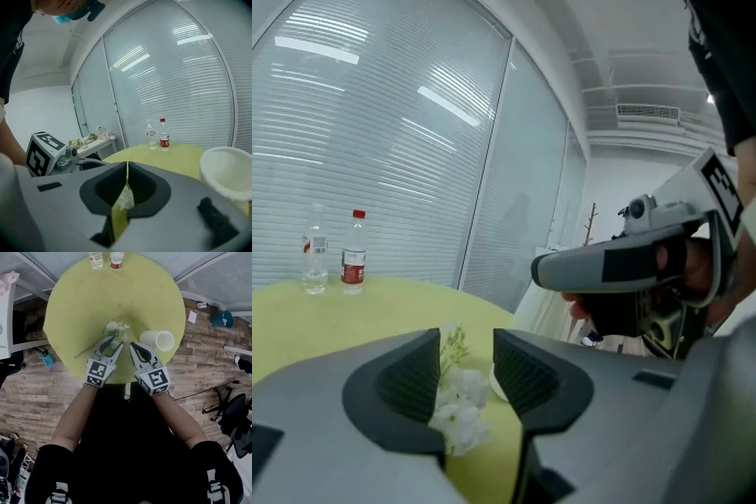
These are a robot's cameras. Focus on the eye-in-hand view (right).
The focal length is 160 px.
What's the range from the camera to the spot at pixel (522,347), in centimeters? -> Approximately 8 cm.
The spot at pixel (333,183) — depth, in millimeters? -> 320 mm or so.
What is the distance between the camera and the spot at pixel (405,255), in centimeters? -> 60 cm from the camera.
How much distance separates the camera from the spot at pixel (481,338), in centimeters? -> Roughly 37 cm.
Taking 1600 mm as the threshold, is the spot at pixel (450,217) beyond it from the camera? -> No
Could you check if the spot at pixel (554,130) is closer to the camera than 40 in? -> No
